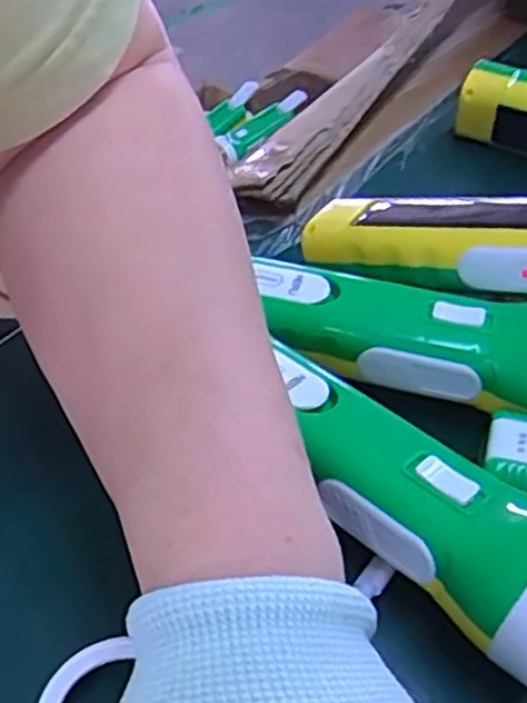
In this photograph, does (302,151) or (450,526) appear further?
(302,151)

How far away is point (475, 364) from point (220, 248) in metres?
0.11

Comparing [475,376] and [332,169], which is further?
[332,169]

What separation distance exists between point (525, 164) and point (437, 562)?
312mm

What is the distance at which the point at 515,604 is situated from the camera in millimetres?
222

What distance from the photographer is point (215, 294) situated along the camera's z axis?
236mm

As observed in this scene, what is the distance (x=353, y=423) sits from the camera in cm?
27.2

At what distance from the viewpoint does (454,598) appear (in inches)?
9.13

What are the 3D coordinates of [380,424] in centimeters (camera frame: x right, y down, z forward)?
(4.1, 2.6, 27.3)

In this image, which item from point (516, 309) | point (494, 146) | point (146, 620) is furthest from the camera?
point (494, 146)

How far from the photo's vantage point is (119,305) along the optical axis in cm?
22.6

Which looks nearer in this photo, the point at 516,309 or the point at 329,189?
the point at 516,309

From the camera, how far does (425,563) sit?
0.781 feet

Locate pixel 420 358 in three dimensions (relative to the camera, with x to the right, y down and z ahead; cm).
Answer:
(6.1, 0.3, 30.4)

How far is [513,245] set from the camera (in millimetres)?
322

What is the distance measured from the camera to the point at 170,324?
220mm

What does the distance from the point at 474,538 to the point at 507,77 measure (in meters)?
0.34

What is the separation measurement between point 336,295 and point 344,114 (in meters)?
0.17

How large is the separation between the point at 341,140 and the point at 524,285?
176mm

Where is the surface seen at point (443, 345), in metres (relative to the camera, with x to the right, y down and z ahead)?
(0.069, -0.002, 0.302)

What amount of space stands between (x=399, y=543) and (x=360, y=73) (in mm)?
333

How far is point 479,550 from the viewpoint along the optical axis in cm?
23.1

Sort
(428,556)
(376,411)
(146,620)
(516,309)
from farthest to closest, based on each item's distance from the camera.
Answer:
1. (516,309)
2. (376,411)
3. (428,556)
4. (146,620)
